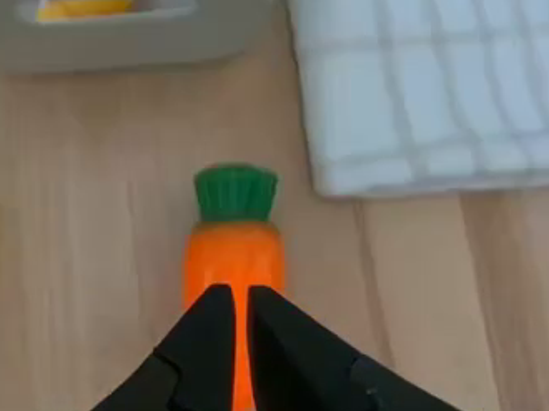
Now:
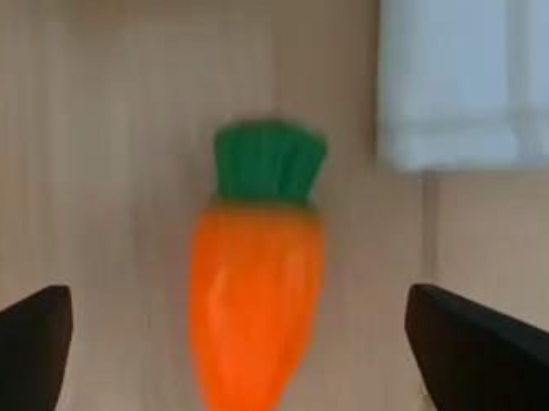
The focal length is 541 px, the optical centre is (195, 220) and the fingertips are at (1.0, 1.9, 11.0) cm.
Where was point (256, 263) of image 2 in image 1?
[234, 262]
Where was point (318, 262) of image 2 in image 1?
[280, 263]
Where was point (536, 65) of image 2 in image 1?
[413, 117]
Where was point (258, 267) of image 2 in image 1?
[236, 265]
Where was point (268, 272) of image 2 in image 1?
[242, 267]
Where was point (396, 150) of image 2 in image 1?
[328, 180]
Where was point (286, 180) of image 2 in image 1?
[251, 203]
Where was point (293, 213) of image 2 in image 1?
[258, 225]
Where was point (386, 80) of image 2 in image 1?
[313, 134]
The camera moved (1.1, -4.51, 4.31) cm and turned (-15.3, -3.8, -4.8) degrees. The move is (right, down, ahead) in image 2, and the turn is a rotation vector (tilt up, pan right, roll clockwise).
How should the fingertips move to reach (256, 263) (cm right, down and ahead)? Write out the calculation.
In image 1: (234, 262)
Lens distortion: small
Corrected for the turn = (234, 262) rotated by (15.3, 3.8, 4.8) degrees = (274, 121)
Shift in y = 121 − 263 = -142 px
Pixels from centre = 121 − 220 = -99 px
Depth = (focal length × move down − pixels from centre × move ahead) ÷ shift = (541 × (-4.51) − (-99) × 4.31) ÷ (-142) = (-2439.91 − (-426.69)) ÷ (-142) = -2013.22 ÷ (-142) = 14.2 cm
Right of the camera = (x − centre x) × depth ÷ focal length = (256 − 195) × 14.2 ÷ 541 = 1.6 cm
Down from the camera = (y − centre y) × depth ÷ focal length = (263 − 220) × 14.2 ÷ 541 = 1.1 cm
Offset = (right, down, depth) − fingertips = (1.6, 1.1, 14.2) − (1.0, 1.9, 11.0) = (0.6, -0.8, 3.2) cm
Between the fingers? no
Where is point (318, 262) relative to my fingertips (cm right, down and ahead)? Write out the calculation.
In image 1: (280, 263)
Lens distortion: small
Corrected for the turn = (280, 263) rotated by (15.3, 3.8, 4.8) degrees = (321, 126)
Shift in y = 126 − 262 = -136 px
Pixels from centre = 126 − 220 = -94 px
Depth = (focal length × move down − pixels from centre × move ahead) ÷ shift = (541 × (-4.51) − (-94) × 4.31) ÷ (-136) = (-2439.91 − (-405.14)) ÷ (-136) = -2034.77 ÷ (-136) = 15.0 cm
Right of the camera = (x − centre x) × depth ÷ focal length = (318 − 195) × 15.0 ÷ 541 = 3.4 cm
Down from the camera = (y − centre y) × depth ÷ focal length = (262 − 220) × 15.0 ÷ 541 = 1.2 cm
Offset = (right, down, depth) − fingertips = (3.4, 1.2, 15.0) − (1.0, 1.9, 11.0) = (2.4, -0.7, 4.0) cm
Between the fingers? no
